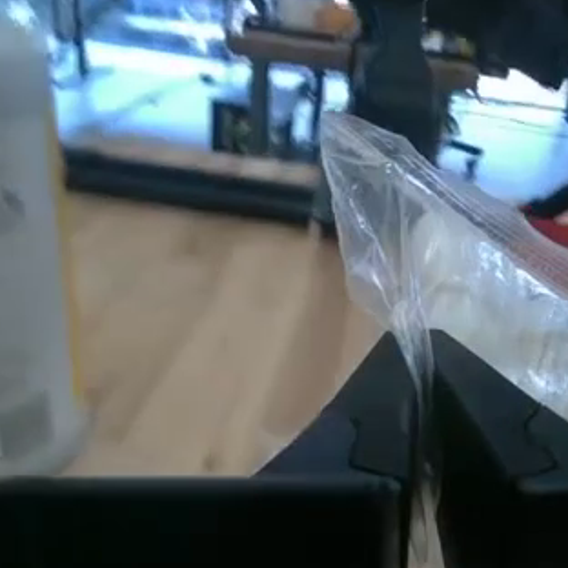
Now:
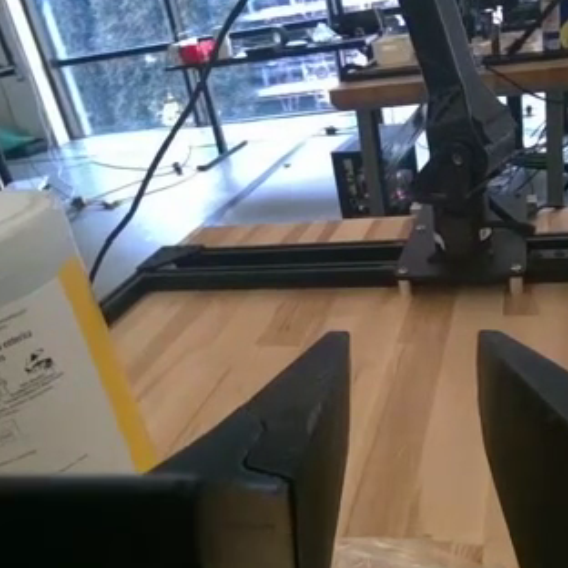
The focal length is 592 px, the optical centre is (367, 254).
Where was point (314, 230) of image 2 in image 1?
[218, 161]
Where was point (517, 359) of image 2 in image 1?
on the gripper
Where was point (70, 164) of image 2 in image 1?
out of view
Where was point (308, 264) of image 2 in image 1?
[216, 191]
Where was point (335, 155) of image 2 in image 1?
[214, 102]
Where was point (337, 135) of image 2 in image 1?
[213, 84]
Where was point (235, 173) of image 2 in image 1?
[97, 99]
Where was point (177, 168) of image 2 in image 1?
hidden
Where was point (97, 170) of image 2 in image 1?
out of view
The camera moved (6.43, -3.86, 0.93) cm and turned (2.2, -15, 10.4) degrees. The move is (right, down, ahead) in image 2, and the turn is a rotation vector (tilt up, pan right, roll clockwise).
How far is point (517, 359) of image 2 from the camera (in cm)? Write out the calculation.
Match in image 1: it moves with the camera, so can't triangulate
Depth by eye ≈ 9.1 cm
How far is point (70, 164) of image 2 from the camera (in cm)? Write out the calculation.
Match in image 1: out of view, so can't triangulate
Depth by eye ≈ 481.2 cm
